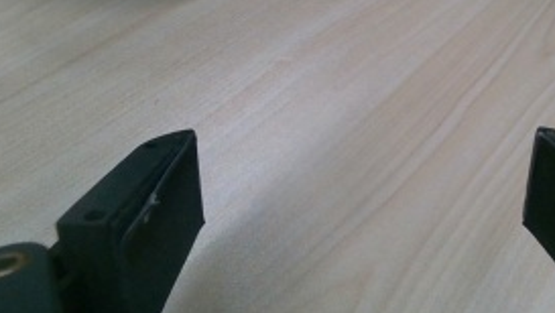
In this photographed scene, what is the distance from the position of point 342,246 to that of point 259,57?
0.252 feet

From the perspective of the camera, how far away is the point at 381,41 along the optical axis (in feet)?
0.591

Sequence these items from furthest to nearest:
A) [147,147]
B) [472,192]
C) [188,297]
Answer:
[472,192]
[188,297]
[147,147]

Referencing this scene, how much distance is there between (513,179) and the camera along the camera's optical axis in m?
0.160

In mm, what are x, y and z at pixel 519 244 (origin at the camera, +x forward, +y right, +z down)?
(149, 85, 31)

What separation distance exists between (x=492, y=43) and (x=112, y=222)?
0.184 metres

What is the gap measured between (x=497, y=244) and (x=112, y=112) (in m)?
0.137

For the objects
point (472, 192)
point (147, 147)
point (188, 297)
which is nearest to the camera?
point (147, 147)

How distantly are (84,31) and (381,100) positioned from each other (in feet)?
0.365

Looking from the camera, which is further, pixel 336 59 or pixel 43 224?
pixel 336 59

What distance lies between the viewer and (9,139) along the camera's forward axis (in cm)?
14.2

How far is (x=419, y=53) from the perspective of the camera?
0.180 metres

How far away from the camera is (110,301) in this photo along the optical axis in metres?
0.070

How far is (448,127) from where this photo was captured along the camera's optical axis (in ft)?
0.545

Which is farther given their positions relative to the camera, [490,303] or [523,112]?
[523,112]

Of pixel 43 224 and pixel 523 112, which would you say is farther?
pixel 523 112

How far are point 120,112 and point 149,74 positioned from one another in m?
0.018

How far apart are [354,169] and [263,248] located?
0.042m

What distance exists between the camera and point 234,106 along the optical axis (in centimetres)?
15.7

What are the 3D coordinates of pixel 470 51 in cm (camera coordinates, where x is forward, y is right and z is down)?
(18.6, 8.6, -4.6)

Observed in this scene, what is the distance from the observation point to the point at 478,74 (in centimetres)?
18.0

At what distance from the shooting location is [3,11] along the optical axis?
160 millimetres

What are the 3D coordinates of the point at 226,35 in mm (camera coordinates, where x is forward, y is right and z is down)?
(170, -19, -47)
